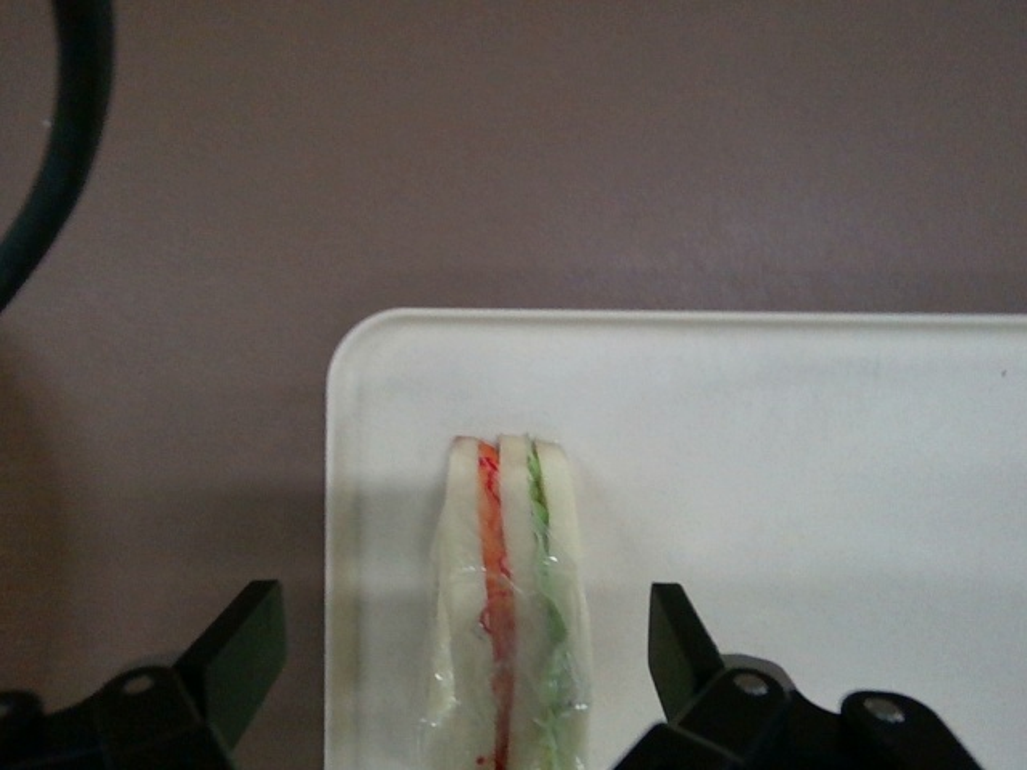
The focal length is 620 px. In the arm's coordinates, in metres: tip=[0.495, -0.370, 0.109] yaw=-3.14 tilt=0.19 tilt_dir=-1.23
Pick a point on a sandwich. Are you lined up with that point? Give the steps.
Sandwich: at (506, 603)
Where the gripper would land: (497, 534)
Gap right in the picture ≈ 0.004 m
Gap up in the picture ≈ -0.023 m
Picture right, in the arm's axes = (cos(yaw), sin(yaw)) = (cos(-3.14), sin(-3.14)) = (-1.000, -0.002)
Picture up, in the arm's axes = (-sin(yaw), cos(yaw)) = (0.002, -1.000)
Move = gap right * picture right + gap up * picture up = 0.004 * (-1.000, -0.002) + (-0.023) * (0.002, -1.000) = (-0.004, 0.023) m
Goal = tip + move = (0.495, -0.370) + (-0.004, 0.023) = (0.491, -0.347) m
Length of the move = sqrt((-0.004)^2 + 0.023^2) = 0.023 m
Lined up (within 0.02 m)? 0.023 >= 0.02, so no
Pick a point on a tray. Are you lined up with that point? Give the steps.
Tray: at (803, 480)
Where the gripper would land: (497, 534)
Gap right in the picture ≈ 0.126 m
Gap up in the picture ≈ 0.015 m
Picture right, in the arm's axes = (cos(yaw), sin(yaw)) = (cos(-3.14), sin(-3.14)) = (-1.000, -0.002)
Picture up, in the arm's axes = (-sin(yaw), cos(yaw)) = (0.002, -1.000)
Move = gap right * picture right + gap up * picture up = 0.126 * (-1.000, -0.002) + 0.015 * (0.002, -1.000) = (-0.126, -0.015) m
Goal = tip + move = (0.495, -0.370) + (-0.126, -0.015) = (0.369, -0.385) m
Length of the move = sqrt((-0.126)^2 + (-0.015)^2) = 0.127 m
Lined up (within 0.02 m)? 0.127 >= 0.02, so no
